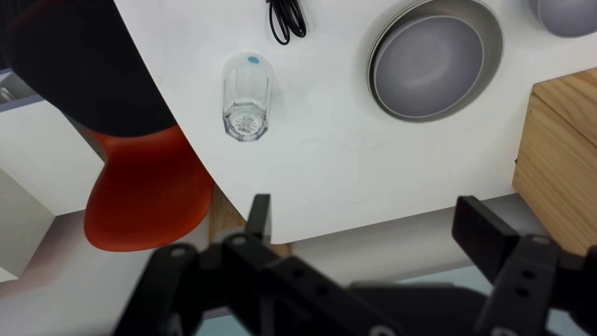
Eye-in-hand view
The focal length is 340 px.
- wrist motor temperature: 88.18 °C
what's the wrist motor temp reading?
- The wrist motor temperature reads 88.18 °C.
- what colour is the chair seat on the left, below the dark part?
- It's orange-red.
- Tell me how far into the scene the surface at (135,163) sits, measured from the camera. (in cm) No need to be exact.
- 104 cm.
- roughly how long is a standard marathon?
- About 42.2 km
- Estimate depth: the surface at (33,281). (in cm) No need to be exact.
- 117 cm.
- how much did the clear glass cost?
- I can't tell its price from a photo.
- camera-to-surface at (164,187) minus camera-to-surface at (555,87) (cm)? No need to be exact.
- 31 cm.
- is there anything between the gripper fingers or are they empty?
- Empty
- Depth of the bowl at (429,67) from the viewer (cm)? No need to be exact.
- 62 cm.
